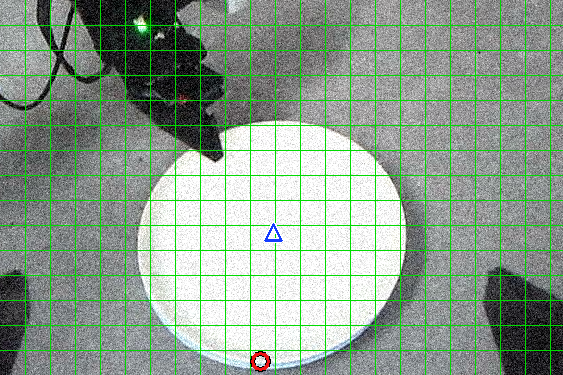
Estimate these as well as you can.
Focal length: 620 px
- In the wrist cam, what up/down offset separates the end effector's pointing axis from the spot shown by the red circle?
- Down: 223mm.
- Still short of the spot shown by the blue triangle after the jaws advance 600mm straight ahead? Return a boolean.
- False
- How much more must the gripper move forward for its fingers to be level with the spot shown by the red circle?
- About 237mm.
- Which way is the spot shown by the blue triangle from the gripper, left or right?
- Right.
